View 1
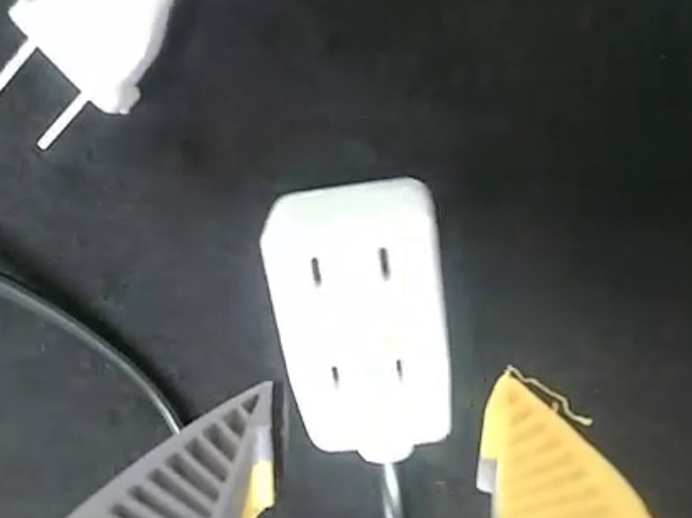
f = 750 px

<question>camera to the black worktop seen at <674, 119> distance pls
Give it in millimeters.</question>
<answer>143 millimeters.</answer>
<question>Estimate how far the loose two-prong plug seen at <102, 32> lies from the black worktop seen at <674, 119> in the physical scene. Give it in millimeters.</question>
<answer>105 millimeters.</answer>
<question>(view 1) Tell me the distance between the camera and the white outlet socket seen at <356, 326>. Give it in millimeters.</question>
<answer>129 millimeters.</answer>
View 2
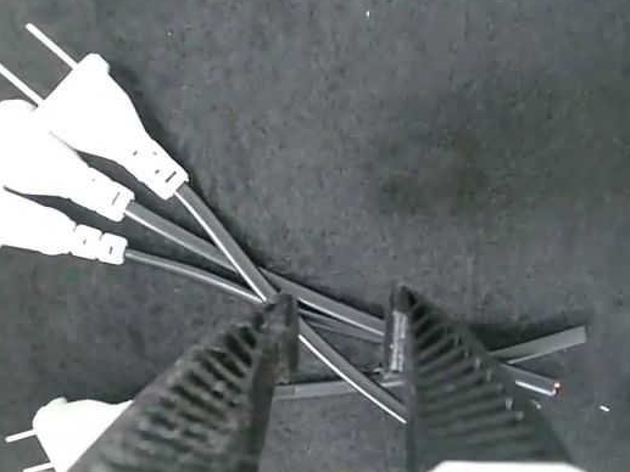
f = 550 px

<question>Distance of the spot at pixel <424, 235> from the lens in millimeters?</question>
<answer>150 millimeters.</answer>
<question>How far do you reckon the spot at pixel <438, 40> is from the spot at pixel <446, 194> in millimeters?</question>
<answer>39 millimeters.</answer>
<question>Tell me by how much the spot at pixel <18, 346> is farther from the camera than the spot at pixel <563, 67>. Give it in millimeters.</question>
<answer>38 millimeters.</answer>
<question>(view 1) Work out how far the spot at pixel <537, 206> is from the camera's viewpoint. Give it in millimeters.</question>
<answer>147 millimeters.</answer>
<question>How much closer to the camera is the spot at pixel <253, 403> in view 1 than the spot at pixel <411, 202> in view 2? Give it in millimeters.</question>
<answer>25 millimeters.</answer>
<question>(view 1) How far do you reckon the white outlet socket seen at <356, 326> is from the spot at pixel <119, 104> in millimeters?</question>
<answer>61 millimeters.</answer>
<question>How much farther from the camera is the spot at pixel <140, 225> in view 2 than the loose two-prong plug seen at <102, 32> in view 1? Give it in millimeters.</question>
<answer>24 millimeters.</answer>
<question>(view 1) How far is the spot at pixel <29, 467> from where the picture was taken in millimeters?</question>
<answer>175 millimeters.</answer>
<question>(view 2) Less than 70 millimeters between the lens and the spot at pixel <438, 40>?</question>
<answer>No.</answer>
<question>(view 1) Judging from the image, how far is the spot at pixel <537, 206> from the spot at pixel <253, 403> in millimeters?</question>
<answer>67 millimeters.</answer>
